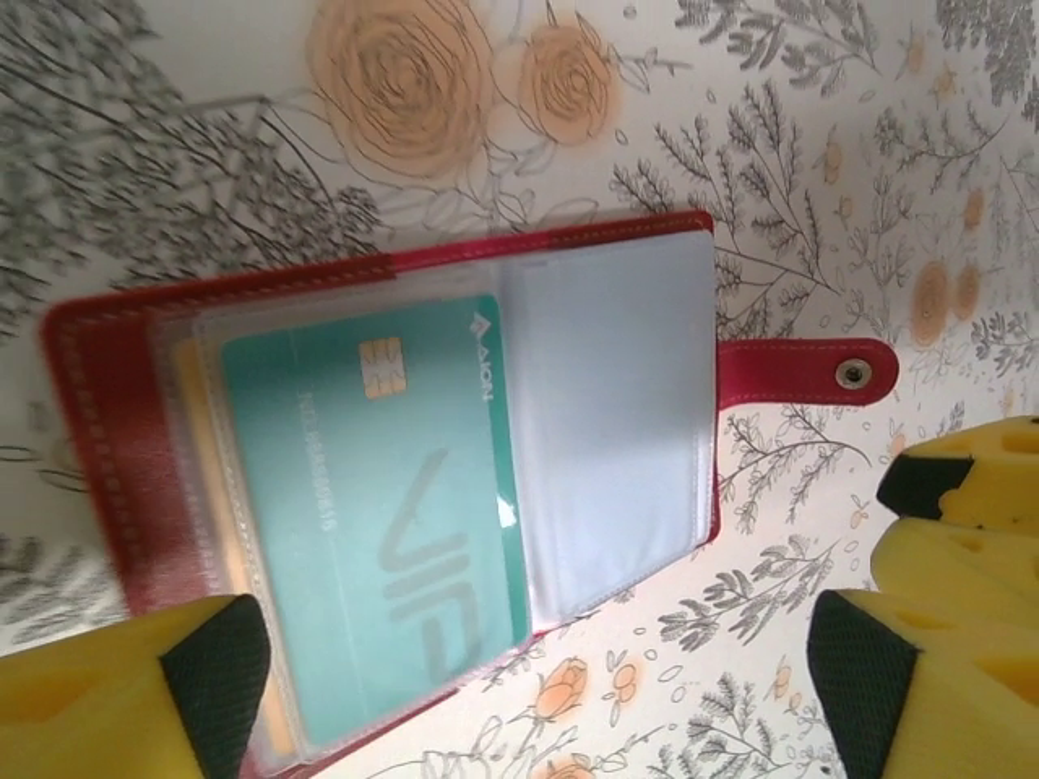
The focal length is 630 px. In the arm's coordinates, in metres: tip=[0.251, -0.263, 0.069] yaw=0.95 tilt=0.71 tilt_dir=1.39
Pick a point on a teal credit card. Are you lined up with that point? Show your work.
Teal credit card: pixel (382, 487)
Going straight down, the gripper lands at: (400, 530)
Offset right in the picture ~ -0.003 m
Offset up in the picture ~ 0.010 m
Picture right, in the arm's axes = (cos(yaw), sin(yaw)) = (cos(0.95), sin(0.95)) = (0.582, 0.813)
Picture up, in the arm's axes = (-sin(yaw), cos(yaw)) = (-0.813, 0.582)
Move = offset right * picture right + offset up * picture up = -0.003 * (0.582, 0.813) + 0.010 * (-0.813, 0.582) = (-0.010, 0.003) m
Target = tip + move = (0.251, -0.263) + (-0.010, 0.003) = (0.241, -0.260) m
Distance to move = sqrt((-0.010)**2 + 0.003**2) = 0.010 m
Lined up (within 0.02 m)? 0.010 < 0.02, so yes
